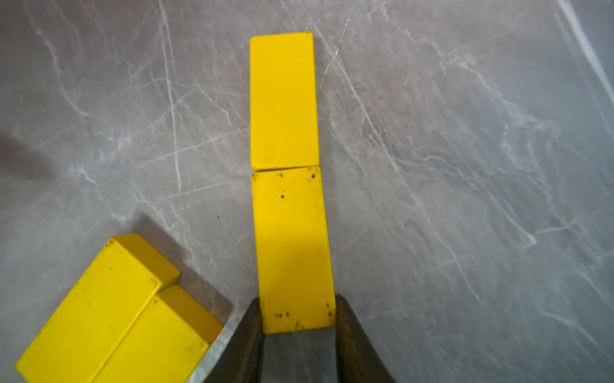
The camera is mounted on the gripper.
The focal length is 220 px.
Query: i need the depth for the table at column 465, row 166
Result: Estimated at 11 centimetres.
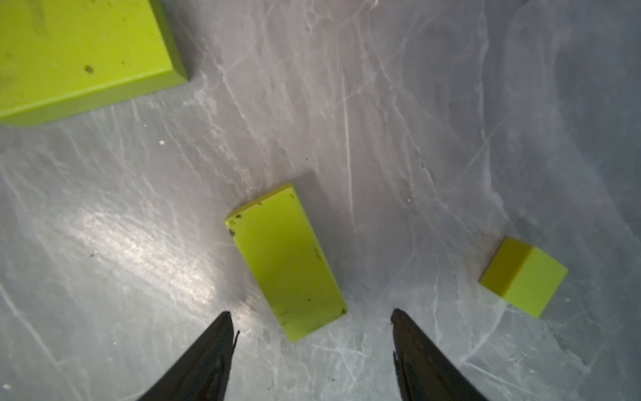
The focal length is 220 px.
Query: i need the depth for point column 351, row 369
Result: Estimated at 13 centimetres.
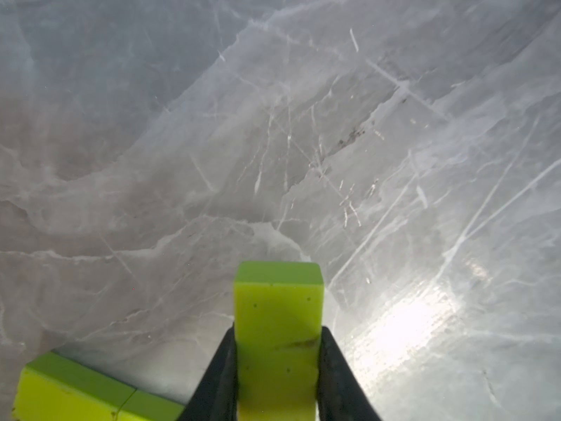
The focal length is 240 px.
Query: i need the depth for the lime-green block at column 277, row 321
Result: Estimated at 8 centimetres.
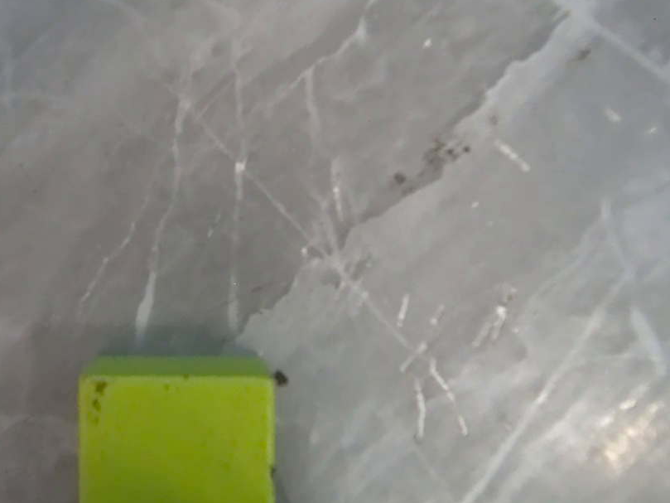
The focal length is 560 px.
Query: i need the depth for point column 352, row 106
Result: Estimated at 10 centimetres.
